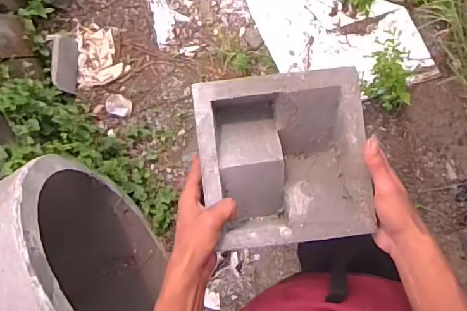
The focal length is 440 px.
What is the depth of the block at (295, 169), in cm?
54.8
